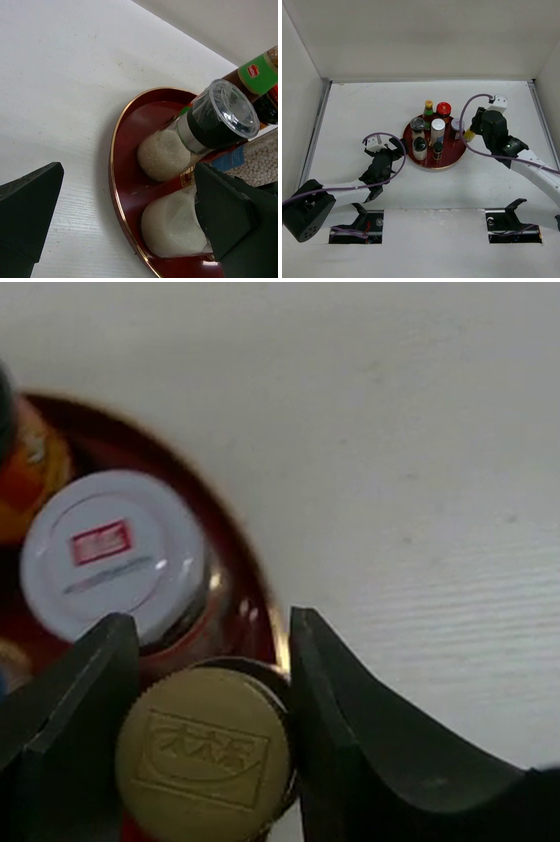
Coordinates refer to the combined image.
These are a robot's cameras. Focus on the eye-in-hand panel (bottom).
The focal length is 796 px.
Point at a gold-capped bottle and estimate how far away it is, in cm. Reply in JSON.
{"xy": [204, 758], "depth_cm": 10.4}
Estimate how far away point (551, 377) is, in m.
0.358
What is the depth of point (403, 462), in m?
0.360
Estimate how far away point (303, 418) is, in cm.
37.6
